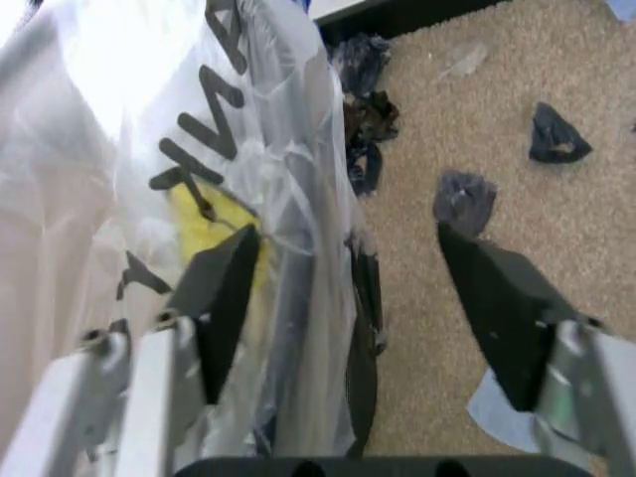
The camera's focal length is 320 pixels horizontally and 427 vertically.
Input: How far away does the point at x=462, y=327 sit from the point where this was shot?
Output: ~0.302 meters.
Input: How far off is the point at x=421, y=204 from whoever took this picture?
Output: ~0.352 meters.
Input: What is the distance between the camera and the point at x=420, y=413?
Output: ~0.293 meters.
